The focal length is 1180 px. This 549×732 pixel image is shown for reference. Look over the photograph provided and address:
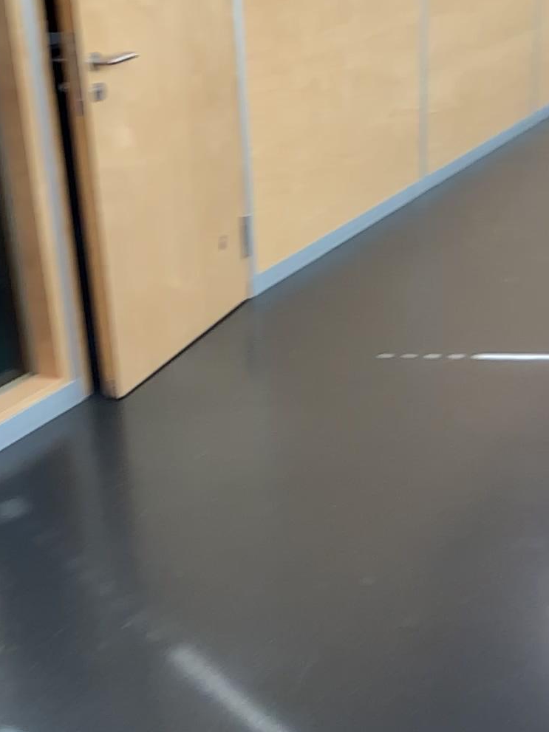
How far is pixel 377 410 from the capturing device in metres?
3.56

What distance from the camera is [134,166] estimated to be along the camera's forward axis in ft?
12.2

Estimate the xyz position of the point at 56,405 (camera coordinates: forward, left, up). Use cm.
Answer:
(365, 67, -12)

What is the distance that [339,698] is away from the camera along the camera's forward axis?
2.36 meters

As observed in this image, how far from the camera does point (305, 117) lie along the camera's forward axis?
475cm

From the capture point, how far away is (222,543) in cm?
292

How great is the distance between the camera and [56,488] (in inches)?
127

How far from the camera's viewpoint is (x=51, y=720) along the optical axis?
7.67ft

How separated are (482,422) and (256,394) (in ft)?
2.37

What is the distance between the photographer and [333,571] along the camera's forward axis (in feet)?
9.13

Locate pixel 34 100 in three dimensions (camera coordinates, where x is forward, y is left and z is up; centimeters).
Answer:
(339, 69, 76)

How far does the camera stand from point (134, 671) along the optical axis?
248cm

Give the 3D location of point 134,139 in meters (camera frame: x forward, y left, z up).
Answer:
(3.70, 0.44, 0.71)
